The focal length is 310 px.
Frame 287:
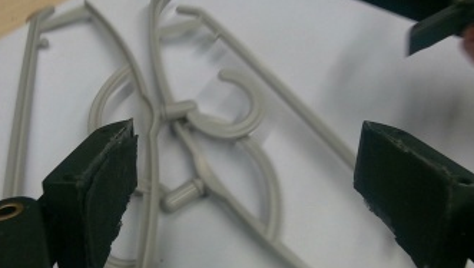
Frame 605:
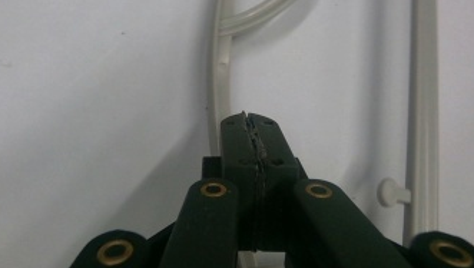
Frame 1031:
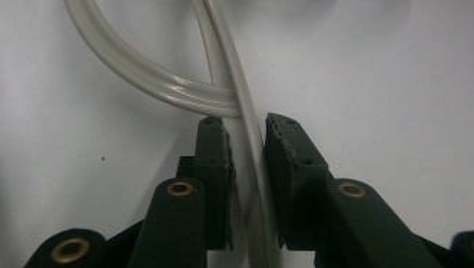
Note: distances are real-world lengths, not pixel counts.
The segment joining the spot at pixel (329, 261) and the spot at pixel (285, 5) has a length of 11 cm.
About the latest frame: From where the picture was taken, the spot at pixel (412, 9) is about 14 cm away.
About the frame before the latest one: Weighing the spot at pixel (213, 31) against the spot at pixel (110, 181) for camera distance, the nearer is the spot at pixel (110, 181).
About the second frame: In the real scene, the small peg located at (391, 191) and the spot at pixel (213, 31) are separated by 11 cm, point to point.
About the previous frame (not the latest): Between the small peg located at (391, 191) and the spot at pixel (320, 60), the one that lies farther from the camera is the spot at pixel (320, 60).
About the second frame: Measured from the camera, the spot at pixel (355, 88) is 15 cm away.
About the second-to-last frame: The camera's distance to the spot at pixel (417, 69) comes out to 16 cm.
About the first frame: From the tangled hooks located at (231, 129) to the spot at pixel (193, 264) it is 10 cm.
